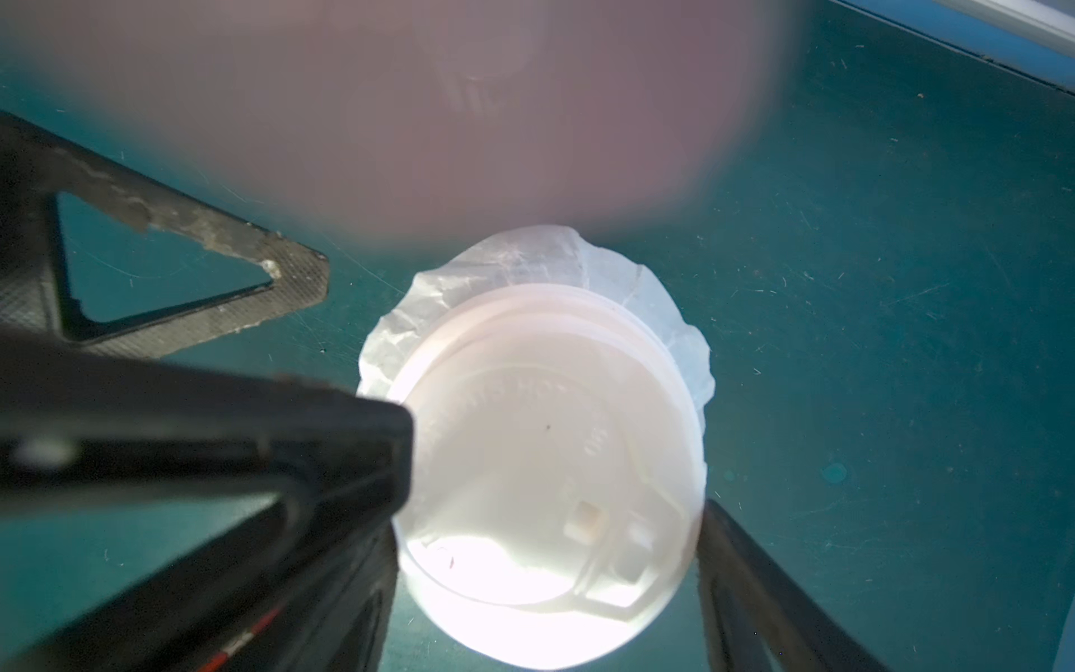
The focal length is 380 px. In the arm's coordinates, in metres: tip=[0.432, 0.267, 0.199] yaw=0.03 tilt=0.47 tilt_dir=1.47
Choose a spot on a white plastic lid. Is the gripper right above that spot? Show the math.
White plastic lid: at (550, 516)
Spot straight below the gripper: (539, 537)
Offset right in the picture ≈ 0.002 m
Offset up in the picture ≈ 0.008 m
Picture right, in the arm's axes = (cos(yaw), sin(yaw)) = (cos(0.03), sin(0.03)) = (1.000, 0.030)
Picture up, in the arm's axes = (-sin(yaw), cos(yaw)) = (-0.030, 1.000)
Move = offset right · picture right + offset up · picture up = 0.002 · (1.000, 0.030) + 0.008 · (-0.030, 1.000) = (0.002, 0.008) m
New position = tip + move = (0.432, 0.267) + (0.002, 0.008) = (0.434, 0.275) m
Distance to move = √(0.002² + 0.008²) = 0.008 m
Lined up (within 0.02 m)? 0.008 < 0.02, so yes
